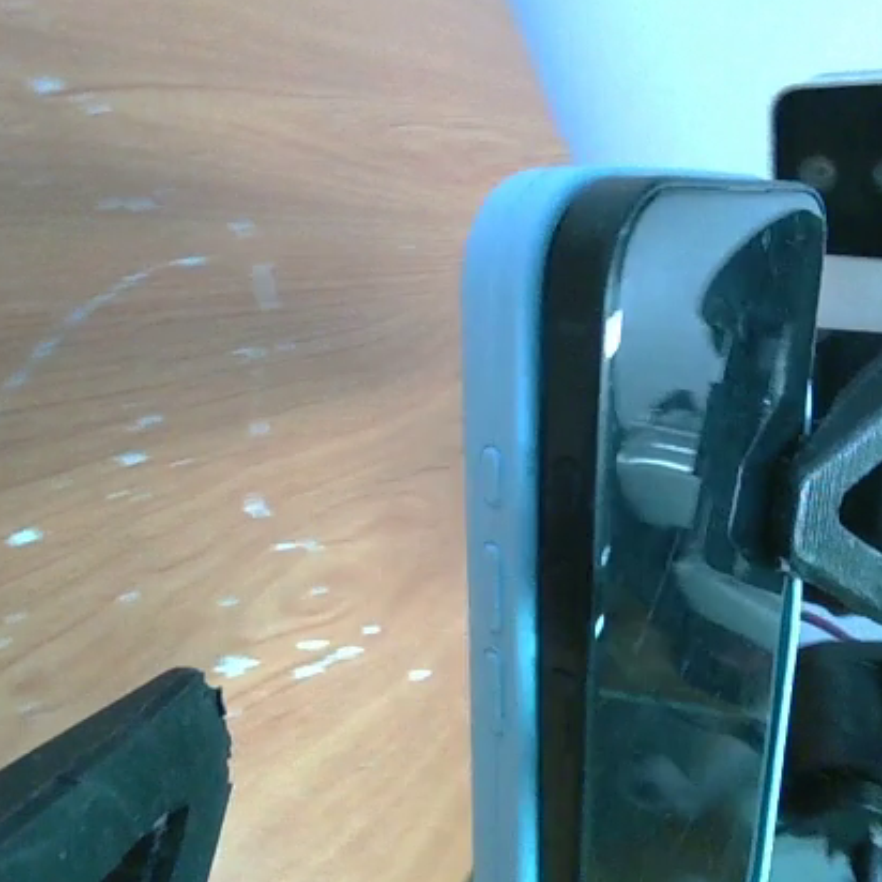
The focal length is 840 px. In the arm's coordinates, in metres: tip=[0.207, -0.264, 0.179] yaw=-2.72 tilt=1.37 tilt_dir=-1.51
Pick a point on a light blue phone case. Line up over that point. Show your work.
Light blue phone case: at (508, 542)
Spot straight below the gripper: (557, 720)
Gap right in the image ≈ -0.015 m
Gap up in the image ≈ 0.015 m
Image right, in the arm's axes = (cos(yaw), sin(yaw)) = (cos(-2.72), sin(-2.72)) = (-0.912, -0.409)
Image up, in the arm's axes = (-sin(yaw), cos(yaw)) = (0.409, -0.912)
Move = gap right × image right + gap up × image up = -0.015 × (-0.912, -0.409) + 0.015 × (0.409, -0.912) = (0.020, -0.008) m
Goal = tip + move = (0.207, -0.264) + (0.020, -0.008) = (0.227, -0.272) m
Length of the move = √(0.020² + (-0.008)²) = 0.022 m
Already lined up (within 0.02 m)? 0.022 ≥ 0.02, so no
